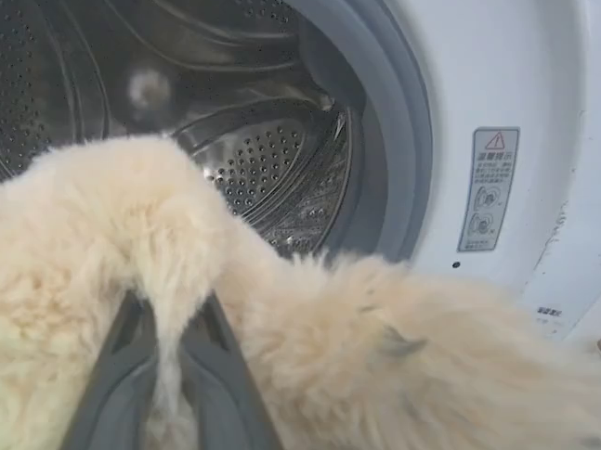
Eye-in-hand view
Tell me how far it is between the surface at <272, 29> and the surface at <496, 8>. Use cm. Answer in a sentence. The vector from the surface at <272, 29> to the surface at <496, 8> has a length of 35.2 cm.
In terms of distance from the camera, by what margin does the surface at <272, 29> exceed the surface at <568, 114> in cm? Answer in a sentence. Subtracting the depth of the surface at <568, 114> from that of the surface at <272, 29> gives 27.5 cm.
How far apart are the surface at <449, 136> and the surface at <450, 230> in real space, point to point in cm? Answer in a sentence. distance from the surface at <449, 136> to the surface at <450, 230> is roughly 6.3 cm
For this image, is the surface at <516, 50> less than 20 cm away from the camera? No.
